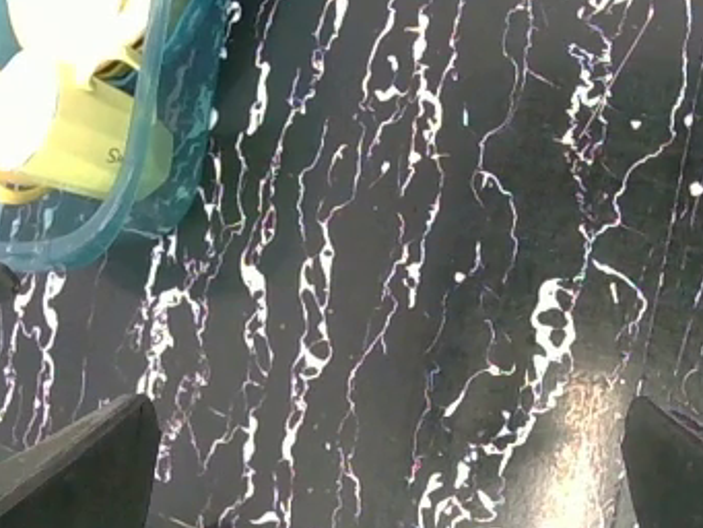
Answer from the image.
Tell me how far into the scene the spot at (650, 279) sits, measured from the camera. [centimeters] 39.9cm
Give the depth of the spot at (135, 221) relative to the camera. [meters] 0.570m
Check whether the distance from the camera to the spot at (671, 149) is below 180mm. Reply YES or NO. NO
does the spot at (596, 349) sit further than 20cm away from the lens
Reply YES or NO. YES
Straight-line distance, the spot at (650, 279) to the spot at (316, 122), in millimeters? 249mm
